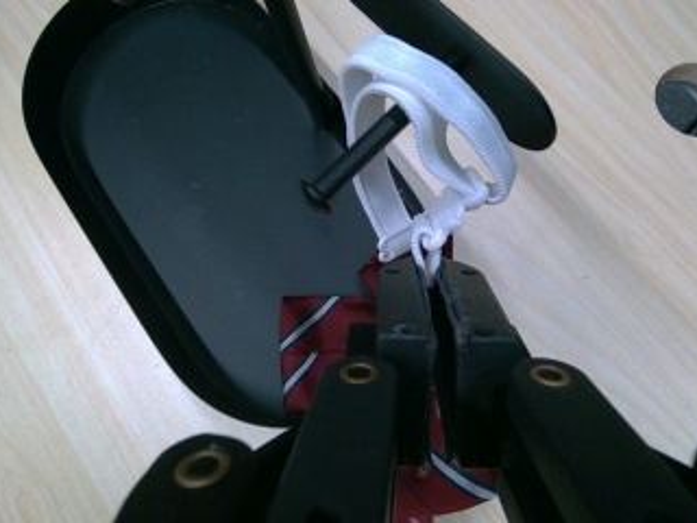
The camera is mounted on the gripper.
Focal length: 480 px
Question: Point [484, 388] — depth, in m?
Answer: 0.07

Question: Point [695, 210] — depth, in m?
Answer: 0.26

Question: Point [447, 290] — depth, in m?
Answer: 0.09

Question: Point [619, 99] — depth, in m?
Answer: 0.27

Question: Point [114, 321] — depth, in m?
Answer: 0.28

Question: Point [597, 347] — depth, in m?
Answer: 0.25

